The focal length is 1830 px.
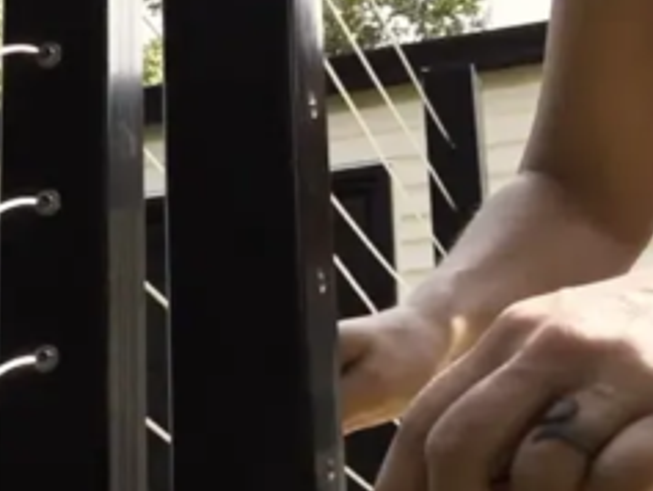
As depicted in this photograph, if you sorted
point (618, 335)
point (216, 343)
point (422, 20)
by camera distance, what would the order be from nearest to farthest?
point (618, 335) → point (216, 343) → point (422, 20)

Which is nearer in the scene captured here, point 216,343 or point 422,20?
point 216,343

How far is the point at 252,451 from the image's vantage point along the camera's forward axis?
72 cm

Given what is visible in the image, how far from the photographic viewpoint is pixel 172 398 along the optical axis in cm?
75

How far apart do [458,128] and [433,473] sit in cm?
178

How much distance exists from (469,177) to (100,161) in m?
1.40

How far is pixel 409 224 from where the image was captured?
20.5ft

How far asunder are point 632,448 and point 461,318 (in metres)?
0.48

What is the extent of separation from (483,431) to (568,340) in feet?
0.12

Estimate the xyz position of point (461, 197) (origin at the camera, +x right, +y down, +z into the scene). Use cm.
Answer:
(16, -6, 224)

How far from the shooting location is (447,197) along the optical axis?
224cm

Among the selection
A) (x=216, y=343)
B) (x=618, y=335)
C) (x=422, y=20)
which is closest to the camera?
(x=618, y=335)

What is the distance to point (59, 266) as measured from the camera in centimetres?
87

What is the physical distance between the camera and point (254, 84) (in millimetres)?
781

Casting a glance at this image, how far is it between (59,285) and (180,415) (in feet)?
0.51

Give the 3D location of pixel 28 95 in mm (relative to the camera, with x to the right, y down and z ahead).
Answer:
(-149, -75, 907)

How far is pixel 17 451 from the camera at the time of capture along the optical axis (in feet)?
2.79

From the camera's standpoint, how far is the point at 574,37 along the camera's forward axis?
1.20 m

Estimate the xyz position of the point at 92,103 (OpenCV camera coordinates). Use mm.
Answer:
(-115, -70, 894)

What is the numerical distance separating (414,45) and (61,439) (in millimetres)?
5555

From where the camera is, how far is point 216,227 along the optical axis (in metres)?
0.76

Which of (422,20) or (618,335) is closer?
(618,335)
